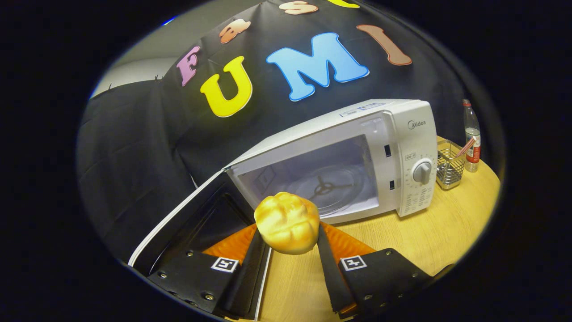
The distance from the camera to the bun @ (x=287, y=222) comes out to 4.5 inches.
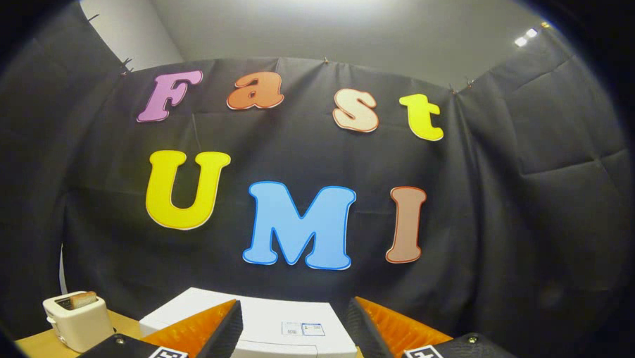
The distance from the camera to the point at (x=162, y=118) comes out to 29.2 inches.
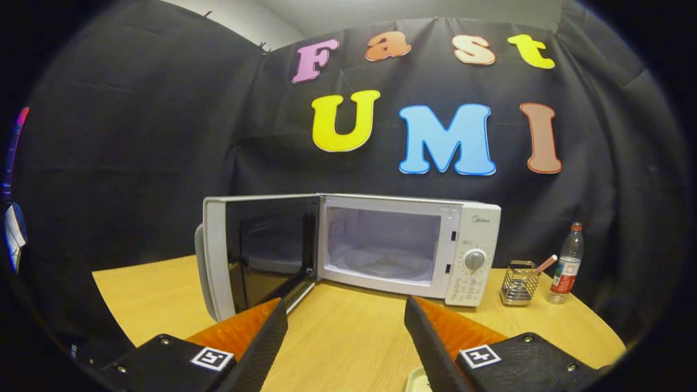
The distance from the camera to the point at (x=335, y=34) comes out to 39.3 inches.
